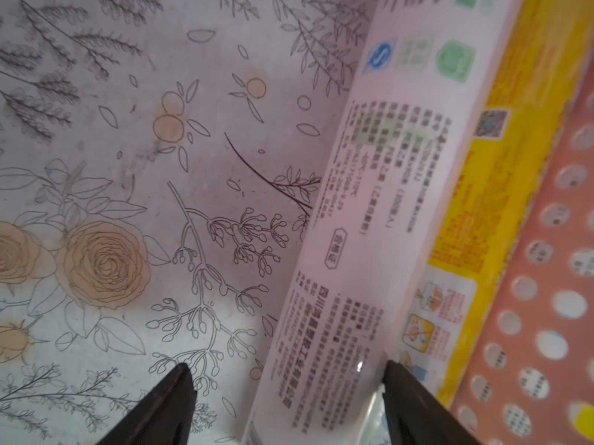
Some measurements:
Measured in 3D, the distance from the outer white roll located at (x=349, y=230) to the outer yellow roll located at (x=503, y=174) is 6.3 centimeters.
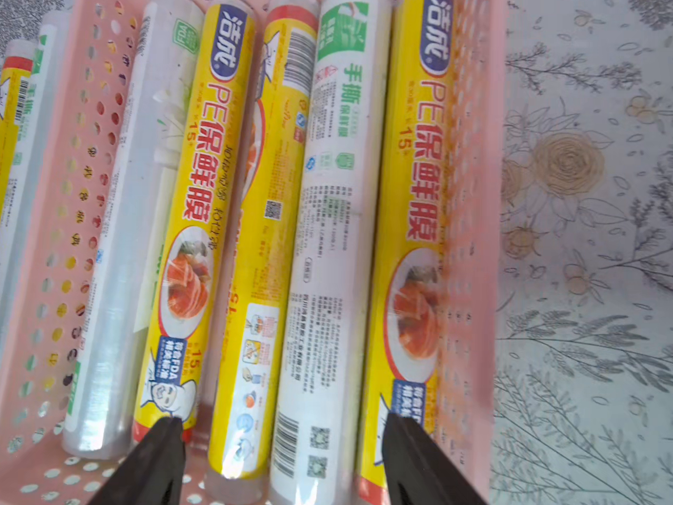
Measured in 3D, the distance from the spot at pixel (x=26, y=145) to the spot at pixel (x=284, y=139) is 20.4 centimeters.
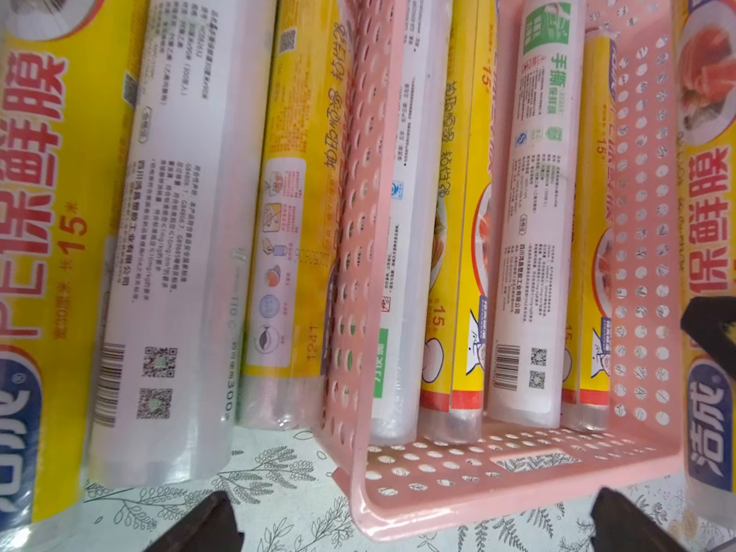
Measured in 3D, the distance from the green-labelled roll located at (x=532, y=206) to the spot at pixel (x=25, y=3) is 25.1 centimeters.
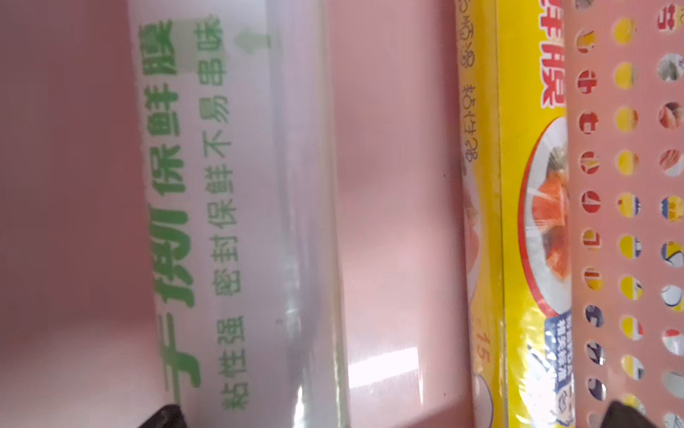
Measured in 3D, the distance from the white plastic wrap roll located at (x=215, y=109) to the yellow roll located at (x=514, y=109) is 10.2 centimeters.
